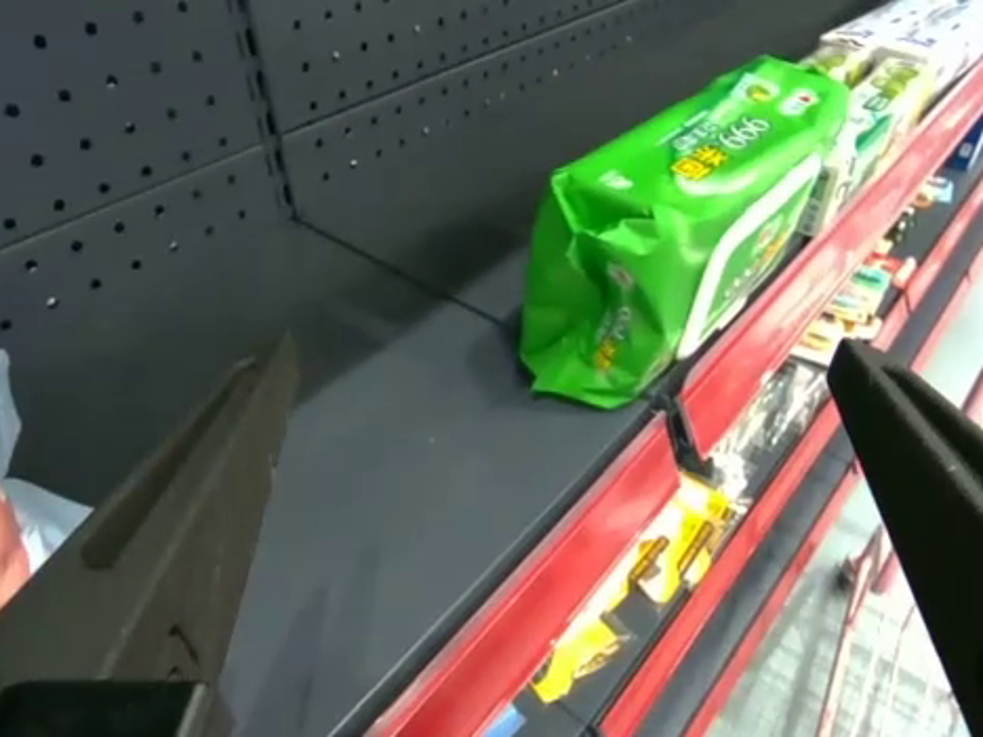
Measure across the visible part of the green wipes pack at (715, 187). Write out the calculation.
Real span ≈ 21.3 cm
Edge pixels: (523, 342), (843, 86)
Span in the image = sqrt((843 - 523)^2 + (342 - 86)^2) = 410 px
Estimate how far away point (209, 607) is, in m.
0.093
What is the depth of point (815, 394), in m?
0.896
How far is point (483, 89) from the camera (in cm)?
59.1
